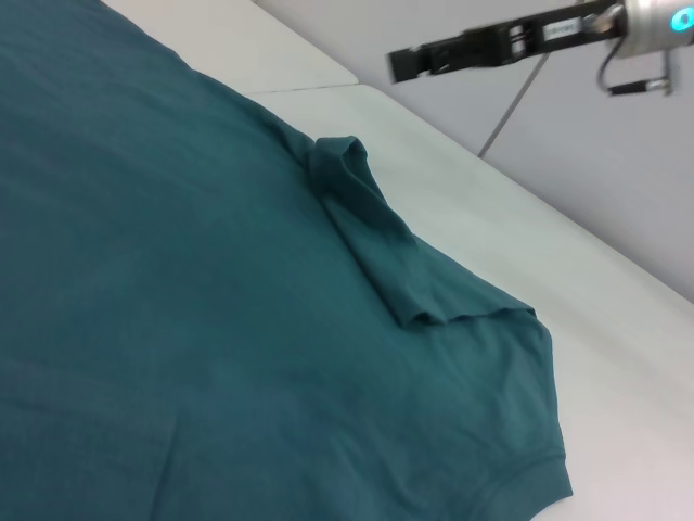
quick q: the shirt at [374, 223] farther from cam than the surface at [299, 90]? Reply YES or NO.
NO

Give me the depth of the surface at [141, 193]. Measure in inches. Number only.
16.2

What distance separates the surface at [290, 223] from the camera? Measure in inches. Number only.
18.4

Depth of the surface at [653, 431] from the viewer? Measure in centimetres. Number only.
47.3

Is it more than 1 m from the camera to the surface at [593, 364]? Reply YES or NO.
NO

